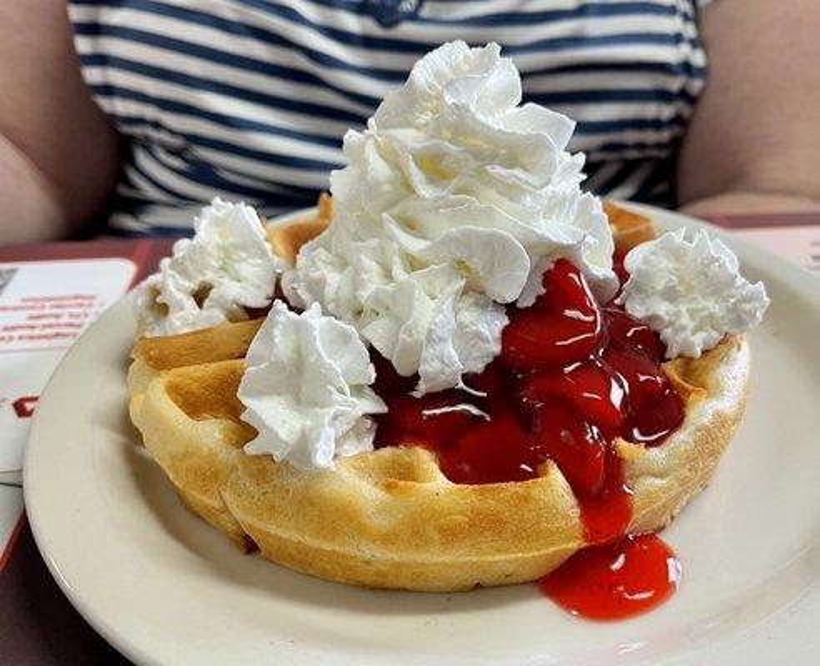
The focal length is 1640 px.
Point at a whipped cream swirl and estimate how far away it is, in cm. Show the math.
Location: (450, 218)
Edge pixels: (380, 352), (517, 72)
Size in pixels = √((517 − 380)² + (352 − 72)²) = 312 px
Physical size ≈ 9.0 cm
Distance = focal length × physical size / size in pixels = 1640 × 9.0 / 312 = 47.3 cm
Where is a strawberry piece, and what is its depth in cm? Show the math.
Location: (554, 323)
Edge pixels: (517, 370), (585, 282)
Size in pixels = √((585 − 517)² + (370 − 282)²) = 111 px
Physical size ≈ 3.1 cm
Distance = focal length × physical size / size in pixels = 1640 × 3.1 / 111 = 45.8 cm
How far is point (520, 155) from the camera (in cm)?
47.3
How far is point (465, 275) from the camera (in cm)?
46.9
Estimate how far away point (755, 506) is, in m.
0.471
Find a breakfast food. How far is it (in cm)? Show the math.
Location: (444, 353)
Edge pixels: (134, 398), (764, 308)
Size in pixels = √((764 − 134)² + (398 − 308)²) = 636 px
Physical size ≈ 18.0 cm
Distance = focal length × physical size / size in pixels = 1640 × 18.0 / 636 = 46.4 cm
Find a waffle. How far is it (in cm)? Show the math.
Location: (399, 482)
Edge pixels: (154, 457), (709, 477)
Size in pixels = √((709 − 154)² + (477 − 457)²) = 555 px
Physical size ≈ 15.1 cm
Distance = focal length × physical size / size in pixels = 1640 × 15.1 / 555 = 44.6 cm
